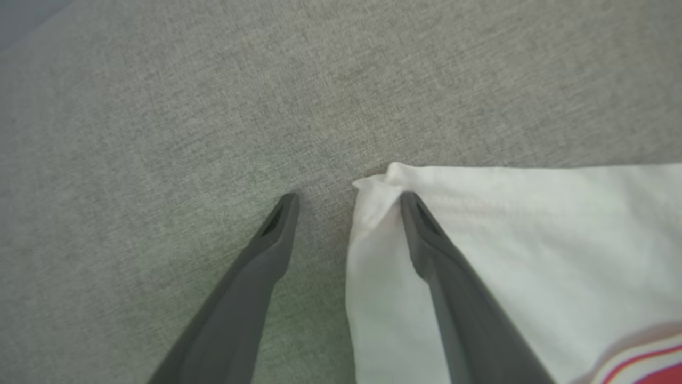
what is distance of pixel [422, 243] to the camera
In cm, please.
8.0 cm
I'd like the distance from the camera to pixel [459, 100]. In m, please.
0.106 m
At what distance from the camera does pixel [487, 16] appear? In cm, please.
10.1 cm
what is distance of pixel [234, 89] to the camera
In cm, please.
11.0 cm
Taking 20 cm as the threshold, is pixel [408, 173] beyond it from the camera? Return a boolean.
False
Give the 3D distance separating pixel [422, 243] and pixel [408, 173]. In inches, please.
1.4 in
